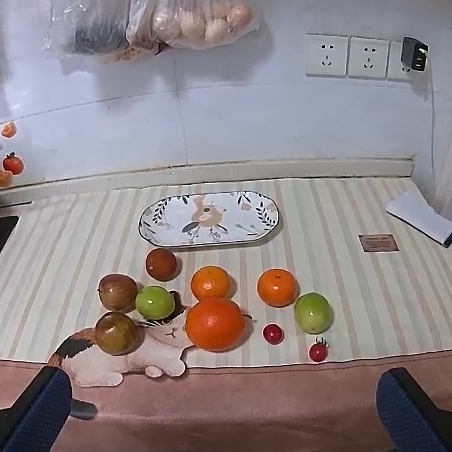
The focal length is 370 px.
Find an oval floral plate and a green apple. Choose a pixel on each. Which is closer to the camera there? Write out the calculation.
Oval floral plate: pixel (211, 219), depth: about 75.3 cm
Green apple: pixel (154, 302), depth: about 57.7 cm
Comparison: 57.7 < 75.3
Closer to the camera: green apple
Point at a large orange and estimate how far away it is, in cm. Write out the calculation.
Position in the image: (215, 323)
Edges: (186, 318), (244, 330)
Span in pixels = sqrt((244 - 186)^2 + (330 - 318)^2) = 59 px
Actual span: about 8.6 cm
Depth = focal length * actual span / span in pixels = 370 * 8.6 / 59 = 53.9 cm
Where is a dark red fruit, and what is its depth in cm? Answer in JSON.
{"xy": [161, 263], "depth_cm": 63.1}
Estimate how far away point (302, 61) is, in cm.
65.8
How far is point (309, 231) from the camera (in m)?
0.719
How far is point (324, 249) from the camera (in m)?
0.681
